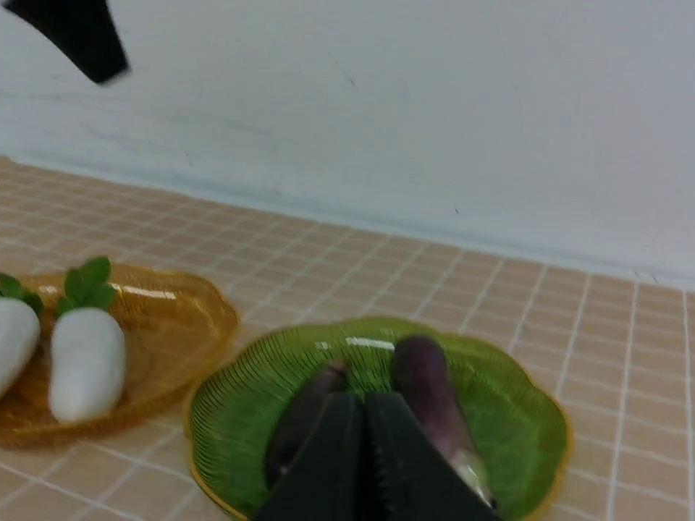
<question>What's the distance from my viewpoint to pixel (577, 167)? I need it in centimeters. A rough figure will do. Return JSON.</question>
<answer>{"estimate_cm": 70}</answer>
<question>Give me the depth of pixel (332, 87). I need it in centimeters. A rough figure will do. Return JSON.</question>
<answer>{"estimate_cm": 76}</answer>
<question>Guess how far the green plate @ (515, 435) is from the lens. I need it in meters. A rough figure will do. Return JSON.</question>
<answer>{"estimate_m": 0.45}</answer>
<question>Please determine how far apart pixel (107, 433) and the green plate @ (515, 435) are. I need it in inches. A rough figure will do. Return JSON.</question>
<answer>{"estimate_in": 11}</answer>
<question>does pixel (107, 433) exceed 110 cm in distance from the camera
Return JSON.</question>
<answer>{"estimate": false}</answer>
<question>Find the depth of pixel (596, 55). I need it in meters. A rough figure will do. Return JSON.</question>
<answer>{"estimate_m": 0.64}</answer>
